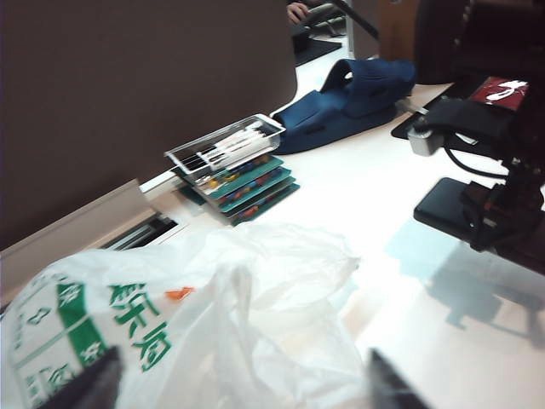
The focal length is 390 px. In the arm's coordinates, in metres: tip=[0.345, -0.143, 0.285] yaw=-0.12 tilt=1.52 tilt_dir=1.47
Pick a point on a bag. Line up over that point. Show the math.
Bag: at (214, 324)
Going straight down, the gripper lands: below the picture
Offset right in the picture ≈ -0.055 m
Offset up in the picture ≈ 0.094 m
Picture right, in the arm's axes = (cos(yaw), sin(yaw)) = (cos(-0.12), sin(-0.12)) = (0.993, -0.120)
Picture up, in the arm's axes = (-sin(yaw), cos(yaw)) = (0.120, 0.993)
Move = offset right × picture right + offset up × picture up = -0.055 × (0.993, -0.120) + 0.094 × (0.120, 0.993) = (-0.043, 0.100) m
Target = tip + move = (0.345, -0.143) + (-0.043, 0.100) = (0.302, -0.043) m
Distance to move = √((-0.043)² + 0.100²) = 0.109 m
Lined up to begin with (within 0.02 m)? 0.109 ≥ 0.02, so no
